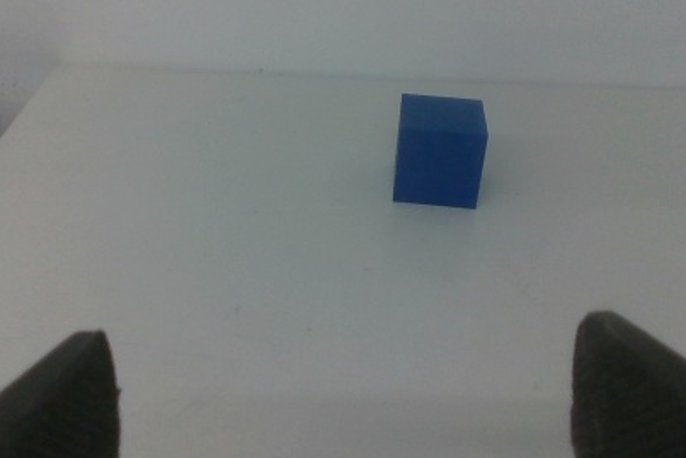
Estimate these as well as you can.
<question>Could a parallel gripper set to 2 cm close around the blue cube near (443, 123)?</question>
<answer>No.</answer>
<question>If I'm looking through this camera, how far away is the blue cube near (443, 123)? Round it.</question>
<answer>45 cm.</answer>
